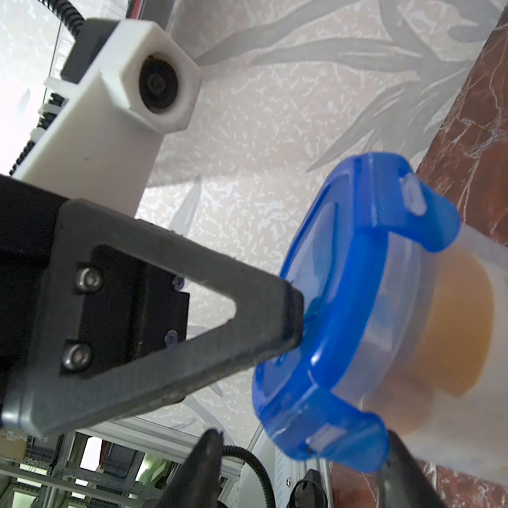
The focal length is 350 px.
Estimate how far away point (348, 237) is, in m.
0.09
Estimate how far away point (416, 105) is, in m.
0.45
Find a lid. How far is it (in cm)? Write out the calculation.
Position in the image: (374, 201)
Edges: (302, 459), (400, 157)
Span in pixels = sqrt((400 - 302)**2 + (459 - 157)**2) = 318 px
Real span ~ 8.6 cm
Distance = focal length * real span / span in pixels = 350 * 8.6 / 318 = 9.5 cm
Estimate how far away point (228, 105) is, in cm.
45.3
